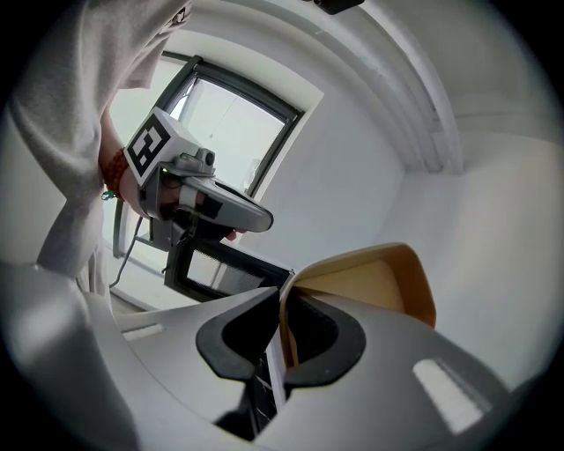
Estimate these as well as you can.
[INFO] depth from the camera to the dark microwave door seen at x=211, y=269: 13.7 inches
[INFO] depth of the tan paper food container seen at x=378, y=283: 5.2 inches
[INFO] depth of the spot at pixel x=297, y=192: 27.2 inches
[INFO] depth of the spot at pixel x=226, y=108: 30.0 inches
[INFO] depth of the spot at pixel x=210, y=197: 4.6 inches
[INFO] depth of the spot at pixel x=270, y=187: 25.3 inches
